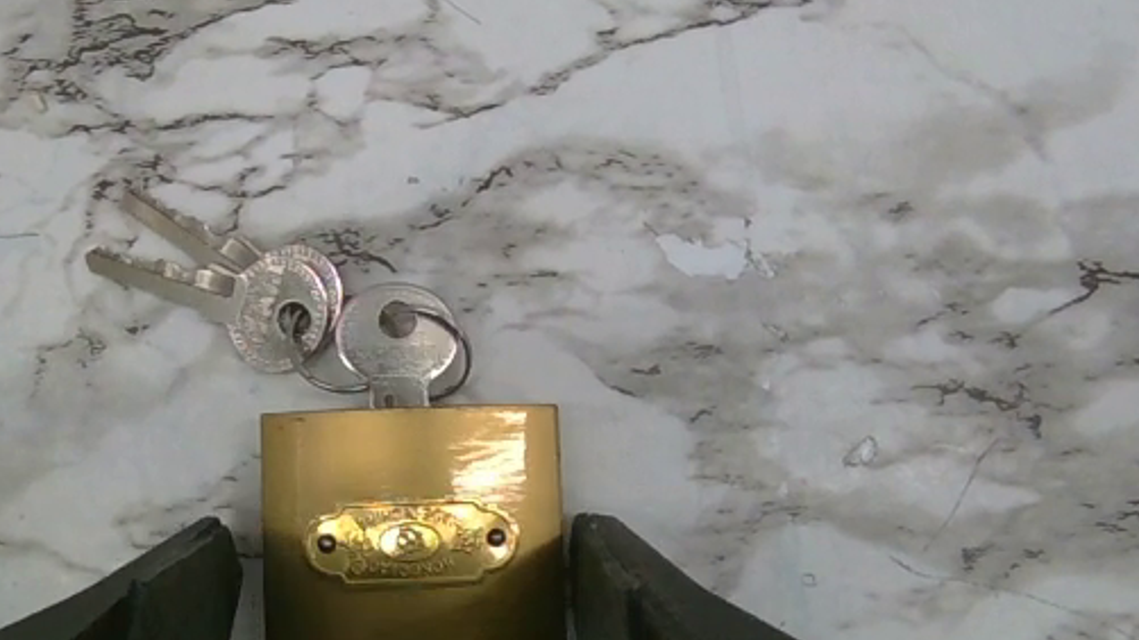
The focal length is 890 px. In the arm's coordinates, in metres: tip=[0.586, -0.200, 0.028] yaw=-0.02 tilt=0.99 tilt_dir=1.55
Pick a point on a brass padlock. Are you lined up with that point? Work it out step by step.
Brass padlock: at (411, 532)
Going straight down, the gripper lands at: (400, 535)
Gap right in the picture ≈ 0.002 m
Gap up in the picture ≈ 0.000 m
Picture right, in the arm's axes = (cos(yaw), sin(yaw)) = (cos(-0.02), sin(-0.02)) = (1.000, -0.020)
Picture up, in the arm's axes = (-sin(yaw), cos(yaw)) = (0.020, 1.000)
Move = gap right × picture right + gap up × picture up = 0.002 × (1.000, -0.020) + 0.000 × (0.020, 1.000) = (0.002, 0.000) m
Target = tip + move = (0.586, -0.200) + (0.002, 0.000) = (0.588, -0.200) m
Length of the move = √(0.002² + 0.000²) = 0.002 m
Lined up (within 0.02 m)? 0.002 < 0.02, so yes
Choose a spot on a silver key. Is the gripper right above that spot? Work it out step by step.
Silver key: at (398, 337)
Going straight down, the gripper lands at: (400, 535)
Gap right in the picture ≈ -0.001 m
Gap up in the picture ≈ 0.033 m
Picture right, in the arm's axes = (cos(yaw), sin(yaw)) = (cos(-0.02), sin(-0.02)) = (1.000, -0.020)
Picture up, in the arm's axes = (-sin(yaw), cos(yaw)) = (0.020, 1.000)
Move = gap right × picture right + gap up × picture up = -0.001 × (1.000, -0.020) + 0.033 × (0.020, 1.000) = (0.000, 0.033) m
Target = tip + move = (0.586, -0.200) + (0.000, 0.033) = (0.586, -0.167) m
Length of the move = √(0.000² + 0.033²) = 0.033 m
Lined up (within 0.02 m)? 0.033 ≥ 0.02, so no
